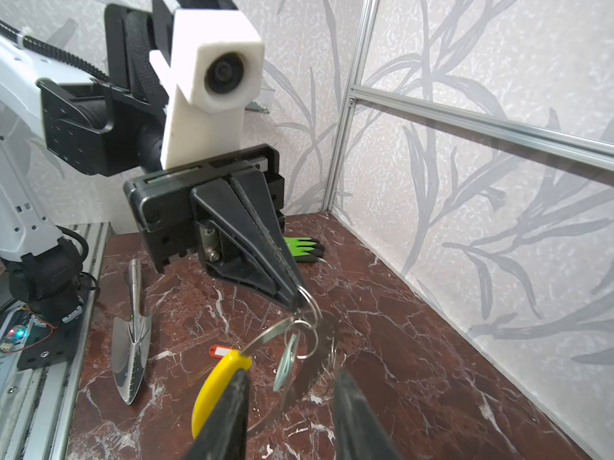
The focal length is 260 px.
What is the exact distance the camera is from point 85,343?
1.376 feet

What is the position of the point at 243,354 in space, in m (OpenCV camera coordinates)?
(-0.025, 0.045, 0.098)

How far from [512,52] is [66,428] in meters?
0.910

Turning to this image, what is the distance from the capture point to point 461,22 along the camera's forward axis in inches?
22.46

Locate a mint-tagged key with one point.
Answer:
[286, 362]

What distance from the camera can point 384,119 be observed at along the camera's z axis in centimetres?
76.7

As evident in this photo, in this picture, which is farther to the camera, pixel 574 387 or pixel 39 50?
pixel 574 387

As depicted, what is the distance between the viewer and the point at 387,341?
0.542 meters

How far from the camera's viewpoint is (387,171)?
2.555ft

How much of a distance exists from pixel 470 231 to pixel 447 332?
21.4 cm

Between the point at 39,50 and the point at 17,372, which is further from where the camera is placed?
the point at 17,372

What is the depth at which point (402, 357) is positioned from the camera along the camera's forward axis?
0.517 meters

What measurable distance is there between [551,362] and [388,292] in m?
0.300

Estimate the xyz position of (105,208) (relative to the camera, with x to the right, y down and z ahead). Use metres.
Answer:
(-0.566, -0.056, 0.684)

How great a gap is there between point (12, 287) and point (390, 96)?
0.858 meters

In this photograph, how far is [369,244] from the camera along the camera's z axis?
2.751 feet

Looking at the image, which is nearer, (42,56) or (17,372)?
(42,56)

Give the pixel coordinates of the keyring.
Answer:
[268,336]

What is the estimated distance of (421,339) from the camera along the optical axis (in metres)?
0.564
